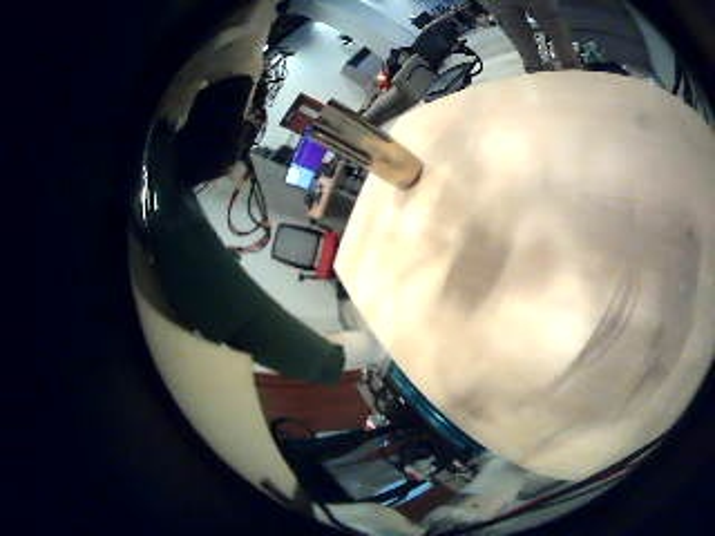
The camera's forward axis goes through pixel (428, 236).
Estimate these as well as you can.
Does the vase at [369, 146] appear closer to the camera than the point at [501, 166] in this picture? Yes or no?
no
Check whether the point at [541, 175] lies at a greater depth than the point at [398, 193]. Yes or no?
no
Of the point at [537, 331] and the point at [311, 101], is the latter farther from the camera? Yes or no?
yes
I'd like the distance from the camera to the point at [465, 233].
25.7 centimetres
